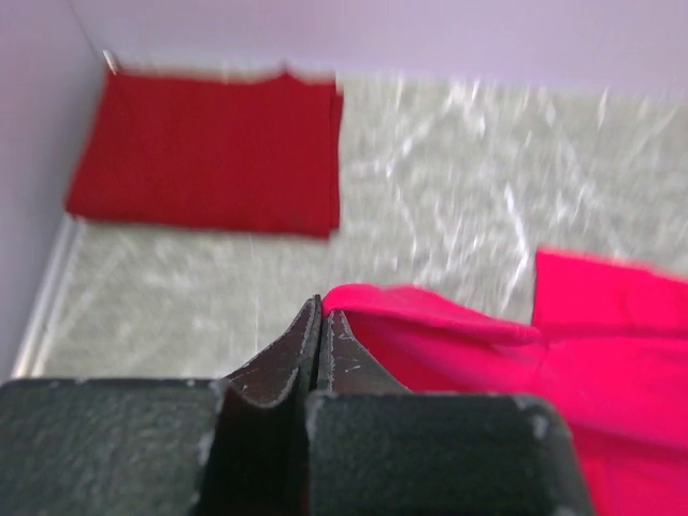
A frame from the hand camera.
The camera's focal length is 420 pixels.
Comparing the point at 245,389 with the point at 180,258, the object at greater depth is the point at 180,258.
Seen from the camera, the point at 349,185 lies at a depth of 0.480 m.
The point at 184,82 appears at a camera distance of 0.495 m.
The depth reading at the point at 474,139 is 0.522 m.
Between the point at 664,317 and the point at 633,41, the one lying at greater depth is the point at 633,41.
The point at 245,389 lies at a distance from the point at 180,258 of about 0.385 m.
